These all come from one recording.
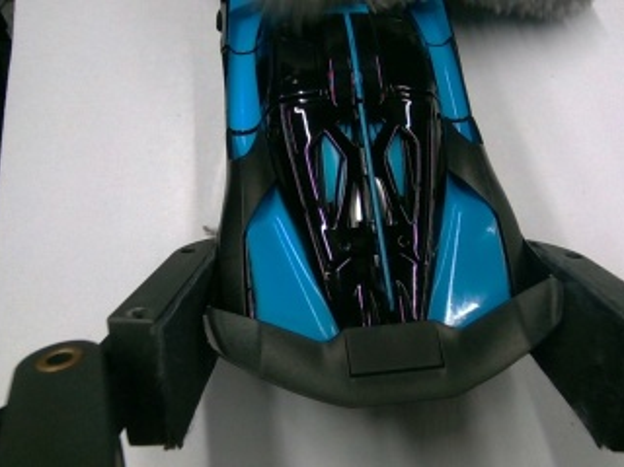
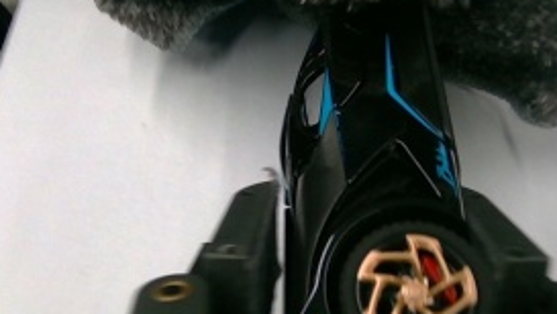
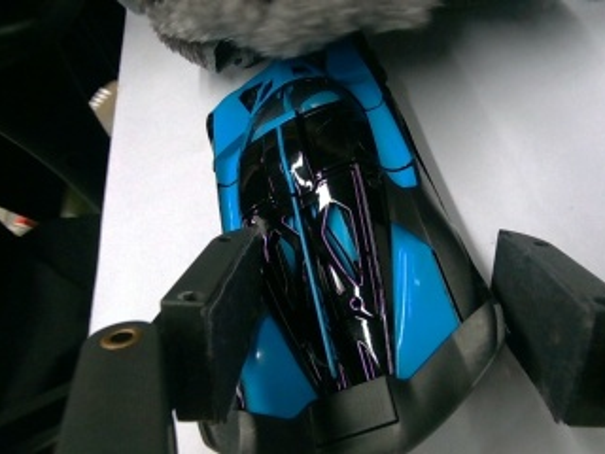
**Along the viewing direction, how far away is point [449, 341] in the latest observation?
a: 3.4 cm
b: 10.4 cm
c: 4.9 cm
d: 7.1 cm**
d

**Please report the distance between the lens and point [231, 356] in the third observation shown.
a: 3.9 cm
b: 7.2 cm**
b

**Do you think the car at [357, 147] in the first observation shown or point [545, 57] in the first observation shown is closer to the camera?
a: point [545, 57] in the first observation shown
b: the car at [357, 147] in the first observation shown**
b

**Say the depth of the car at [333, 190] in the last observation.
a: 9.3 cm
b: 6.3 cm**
a

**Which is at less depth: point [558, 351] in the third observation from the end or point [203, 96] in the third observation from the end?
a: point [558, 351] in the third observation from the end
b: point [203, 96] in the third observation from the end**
a

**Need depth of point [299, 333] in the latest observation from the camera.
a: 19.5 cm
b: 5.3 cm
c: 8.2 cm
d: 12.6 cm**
c

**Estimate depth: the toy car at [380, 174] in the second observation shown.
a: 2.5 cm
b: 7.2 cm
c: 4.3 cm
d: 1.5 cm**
b

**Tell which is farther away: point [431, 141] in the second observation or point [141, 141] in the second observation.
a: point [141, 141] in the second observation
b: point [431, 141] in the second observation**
a

